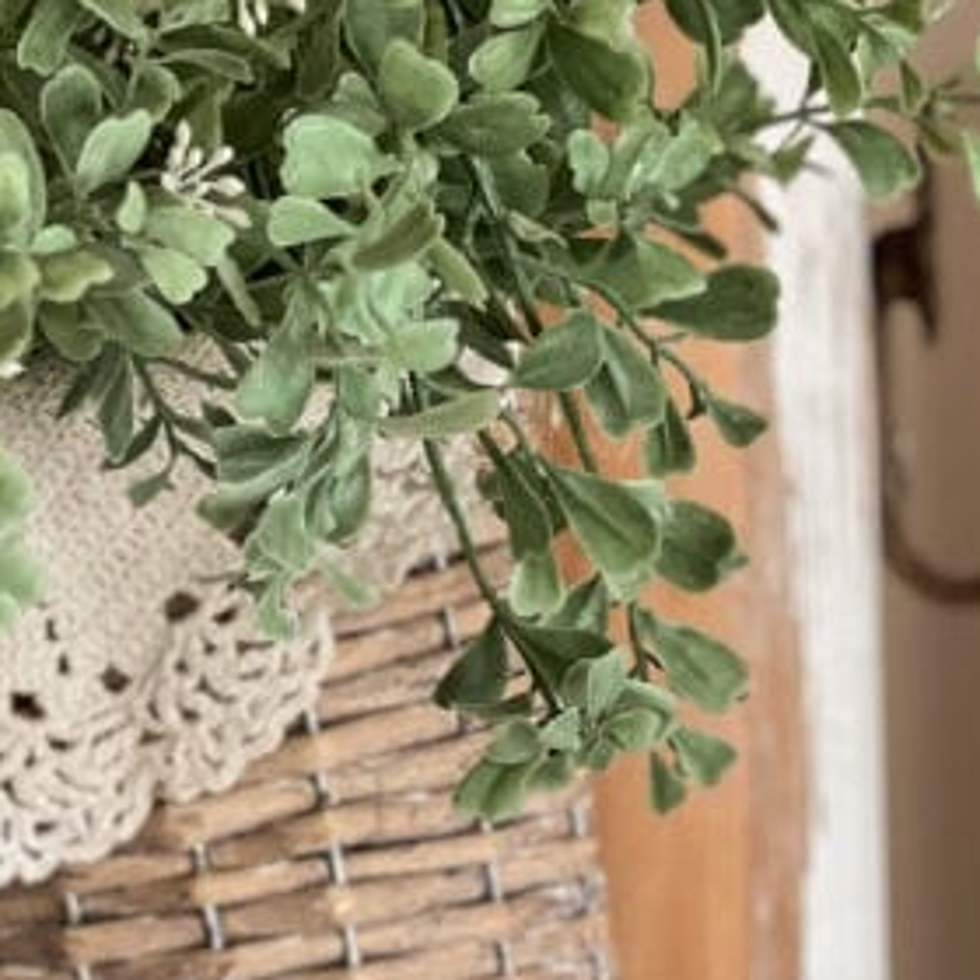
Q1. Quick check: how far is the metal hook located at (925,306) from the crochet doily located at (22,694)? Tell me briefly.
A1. About 26.5 cm apart.

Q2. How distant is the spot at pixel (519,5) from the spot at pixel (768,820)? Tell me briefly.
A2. approx 24.6 cm

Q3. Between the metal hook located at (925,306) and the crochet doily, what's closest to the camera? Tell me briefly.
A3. The crochet doily, I think.

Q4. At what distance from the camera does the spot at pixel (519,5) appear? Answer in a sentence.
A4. I'd say 81.5 cm.

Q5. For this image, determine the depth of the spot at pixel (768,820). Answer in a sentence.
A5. It's roughly 100.2 cm from the lens.

